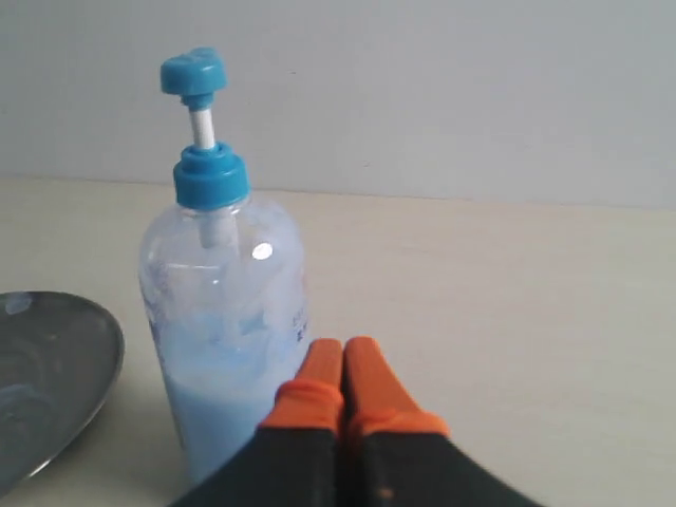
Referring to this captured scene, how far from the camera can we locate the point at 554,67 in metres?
0.59

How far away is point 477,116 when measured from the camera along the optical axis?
63.9 cm

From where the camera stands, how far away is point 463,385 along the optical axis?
1.357 ft

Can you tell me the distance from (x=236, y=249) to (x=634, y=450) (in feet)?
1.00

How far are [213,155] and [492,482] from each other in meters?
0.21

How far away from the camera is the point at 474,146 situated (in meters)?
0.66

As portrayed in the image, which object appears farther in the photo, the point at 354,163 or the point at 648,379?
the point at 354,163

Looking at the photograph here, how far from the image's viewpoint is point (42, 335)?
485 mm

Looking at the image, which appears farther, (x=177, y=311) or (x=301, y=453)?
(x=177, y=311)

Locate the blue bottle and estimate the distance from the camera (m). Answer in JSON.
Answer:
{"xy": [227, 317], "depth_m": 0.259}

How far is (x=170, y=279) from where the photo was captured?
25.9 centimetres

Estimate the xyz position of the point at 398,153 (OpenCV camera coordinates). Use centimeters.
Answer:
(8.2, -10.5, 68.6)

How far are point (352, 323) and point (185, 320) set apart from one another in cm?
24.0

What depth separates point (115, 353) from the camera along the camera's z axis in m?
0.45

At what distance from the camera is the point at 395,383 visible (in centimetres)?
9.2

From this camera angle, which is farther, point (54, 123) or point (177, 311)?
point (54, 123)

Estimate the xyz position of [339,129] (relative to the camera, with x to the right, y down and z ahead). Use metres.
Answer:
(0.004, -0.137, 0.687)

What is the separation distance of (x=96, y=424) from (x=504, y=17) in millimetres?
557
